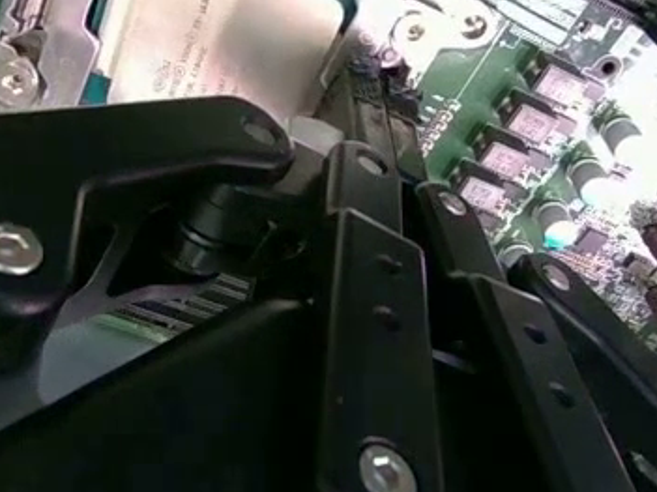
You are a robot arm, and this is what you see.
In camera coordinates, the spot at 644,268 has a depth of 19.4 cm.
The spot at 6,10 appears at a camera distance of 14.1 cm.
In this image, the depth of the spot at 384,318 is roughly 8.5 cm.
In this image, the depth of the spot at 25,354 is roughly 7.3 cm.
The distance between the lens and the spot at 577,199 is 18.0 cm.
